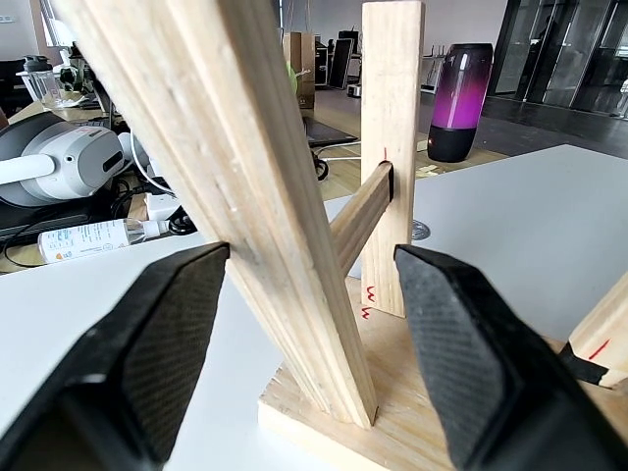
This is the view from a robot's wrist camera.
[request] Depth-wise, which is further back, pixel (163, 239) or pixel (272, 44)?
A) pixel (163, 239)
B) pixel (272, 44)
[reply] A
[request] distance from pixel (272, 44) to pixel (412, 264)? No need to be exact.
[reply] 0.06 m.
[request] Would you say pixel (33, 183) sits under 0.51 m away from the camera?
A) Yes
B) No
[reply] A
